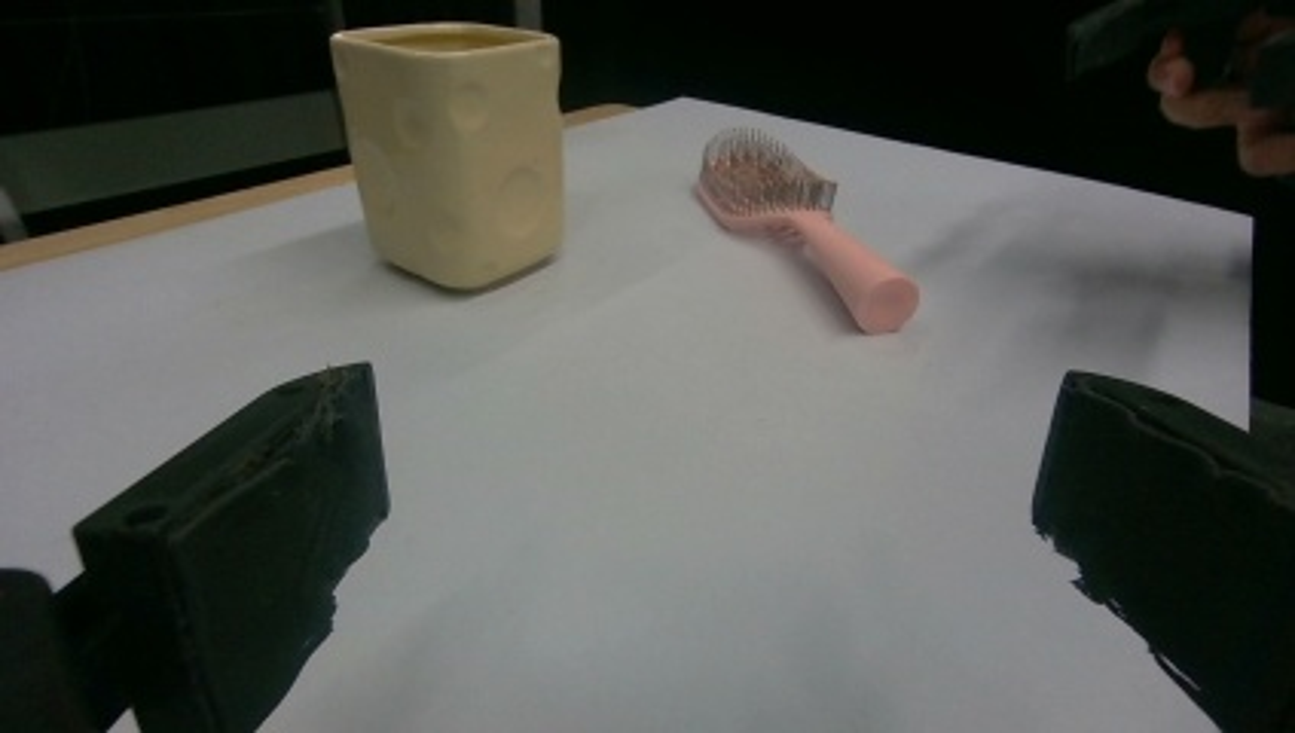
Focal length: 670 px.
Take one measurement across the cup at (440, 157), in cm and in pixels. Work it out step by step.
True size ≈ 9.8 cm
Edges: (352, 159), (559, 155)
Size in the image = √((559 - 352)² + (159 - 155)²) = 207 px
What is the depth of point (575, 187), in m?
0.465
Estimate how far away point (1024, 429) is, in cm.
25.9
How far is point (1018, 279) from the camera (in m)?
0.372
